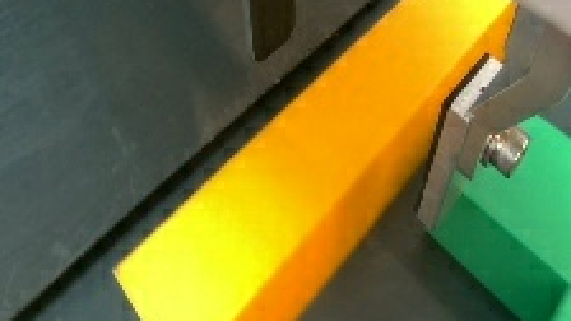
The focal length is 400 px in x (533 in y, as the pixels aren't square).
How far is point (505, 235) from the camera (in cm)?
13.5
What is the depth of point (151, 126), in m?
0.17
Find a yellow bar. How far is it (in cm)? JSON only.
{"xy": [223, 281], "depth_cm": 12.0}
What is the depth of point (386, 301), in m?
0.15
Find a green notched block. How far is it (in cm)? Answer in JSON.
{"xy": [554, 240], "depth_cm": 13.0}
